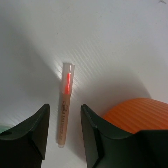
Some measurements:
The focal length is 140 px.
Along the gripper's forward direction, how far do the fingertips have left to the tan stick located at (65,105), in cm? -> 2.2
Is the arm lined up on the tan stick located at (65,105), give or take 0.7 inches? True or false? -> false
